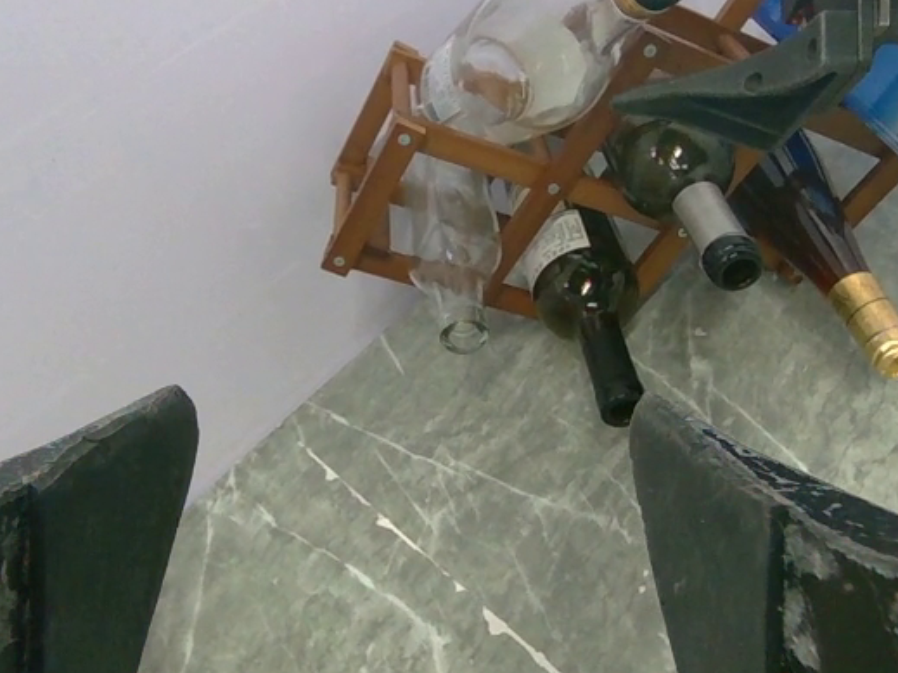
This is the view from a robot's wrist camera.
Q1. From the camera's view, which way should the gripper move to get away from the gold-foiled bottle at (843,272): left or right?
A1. left

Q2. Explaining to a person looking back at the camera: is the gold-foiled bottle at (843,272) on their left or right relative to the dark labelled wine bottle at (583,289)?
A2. left

